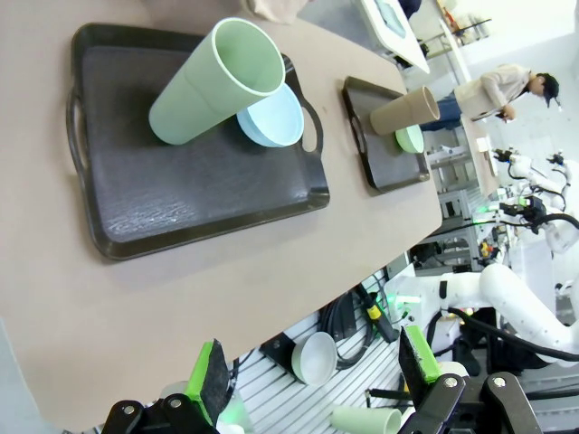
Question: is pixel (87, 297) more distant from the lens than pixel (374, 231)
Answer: No.

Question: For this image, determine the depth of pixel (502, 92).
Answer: ~207.8 cm.

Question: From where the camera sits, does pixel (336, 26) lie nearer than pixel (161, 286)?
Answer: No.

